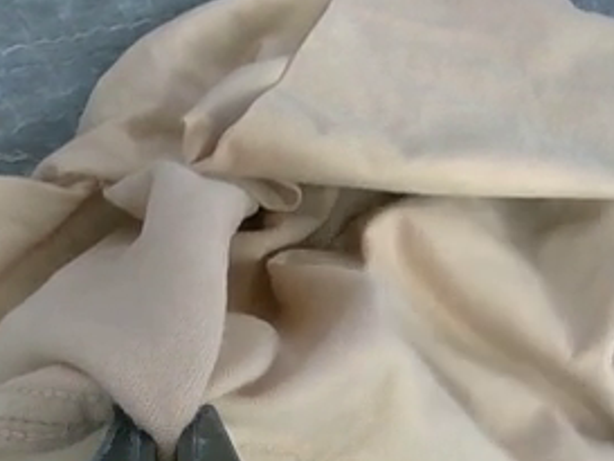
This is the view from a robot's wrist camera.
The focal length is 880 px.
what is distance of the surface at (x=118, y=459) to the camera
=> In this image, the depth of the surface at (x=118, y=459) is roughly 109 mm.
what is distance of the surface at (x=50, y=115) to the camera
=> In this image, the depth of the surface at (x=50, y=115) is roughly 326 mm.
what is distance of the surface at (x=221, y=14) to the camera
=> In this image, the depth of the surface at (x=221, y=14) is roughly 330 mm.
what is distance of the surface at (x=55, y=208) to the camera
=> In this image, the depth of the surface at (x=55, y=208) is roughly 290 mm.
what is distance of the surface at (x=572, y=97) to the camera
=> In this image, the depth of the surface at (x=572, y=97) is roughly 318 mm.
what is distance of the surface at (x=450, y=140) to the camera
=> In this image, the depth of the surface at (x=450, y=140) is roughly 290 mm.
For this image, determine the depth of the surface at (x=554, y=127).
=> The surface at (x=554, y=127) is at a depth of 307 mm.
